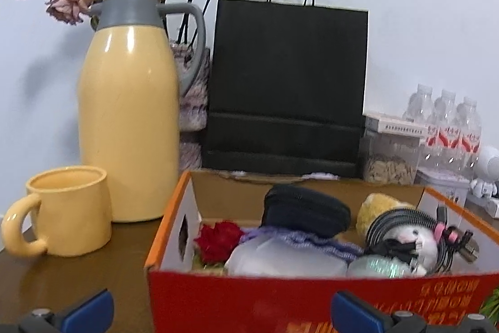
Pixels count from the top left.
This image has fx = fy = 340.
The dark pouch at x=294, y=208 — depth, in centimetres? 25.2 cm from the camera.
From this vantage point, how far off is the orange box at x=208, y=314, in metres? I'd say 0.200 m.
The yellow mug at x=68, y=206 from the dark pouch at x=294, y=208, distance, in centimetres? Around 21.7 cm, point to point.
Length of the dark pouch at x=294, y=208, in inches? My estimate is 2.8 in.
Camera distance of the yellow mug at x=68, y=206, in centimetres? Somewhere near 31.1 cm.
